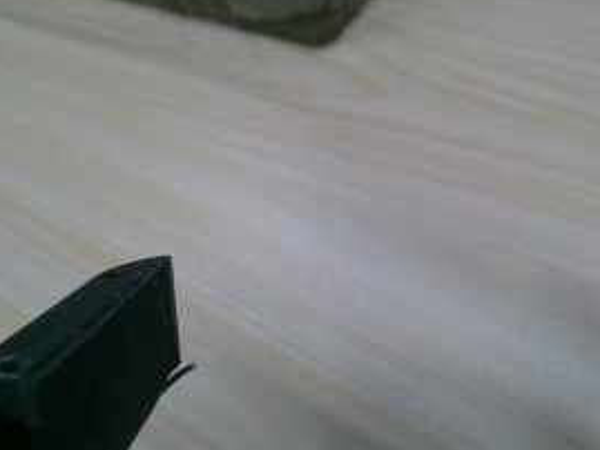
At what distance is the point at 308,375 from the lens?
129 mm

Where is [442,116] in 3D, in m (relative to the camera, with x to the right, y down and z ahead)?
(0.052, -0.040, 0.174)

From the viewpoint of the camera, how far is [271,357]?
13.5cm

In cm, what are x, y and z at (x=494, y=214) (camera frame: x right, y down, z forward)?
(6.0, -0.3, 14.5)

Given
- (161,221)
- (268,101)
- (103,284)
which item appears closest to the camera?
(103,284)

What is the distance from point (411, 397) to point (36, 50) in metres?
0.242

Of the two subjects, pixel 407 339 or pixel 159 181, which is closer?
pixel 407 339

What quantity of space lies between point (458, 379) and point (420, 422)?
0.048 ft

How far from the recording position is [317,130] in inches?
7.18

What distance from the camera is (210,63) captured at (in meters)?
0.220

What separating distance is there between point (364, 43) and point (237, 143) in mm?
73

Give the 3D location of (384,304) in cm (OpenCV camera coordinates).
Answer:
(2.4, 2.3, 13.6)

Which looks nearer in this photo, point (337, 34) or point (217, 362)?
point (217, 362)

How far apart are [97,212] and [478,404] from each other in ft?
0.462

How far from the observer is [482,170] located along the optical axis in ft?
0.511

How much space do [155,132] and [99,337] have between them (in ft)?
0.468

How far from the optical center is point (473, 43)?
0.635ft

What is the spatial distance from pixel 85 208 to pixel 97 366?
0.125m

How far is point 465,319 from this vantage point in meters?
0.128

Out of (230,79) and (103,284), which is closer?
(103,284)

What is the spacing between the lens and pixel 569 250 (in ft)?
0.435

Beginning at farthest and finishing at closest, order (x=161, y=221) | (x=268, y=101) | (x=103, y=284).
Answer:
1. (x=268, y=101)
2. (x=161, y=221)
3. (x=103, y=284)

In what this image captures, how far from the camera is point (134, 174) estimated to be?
188 mm
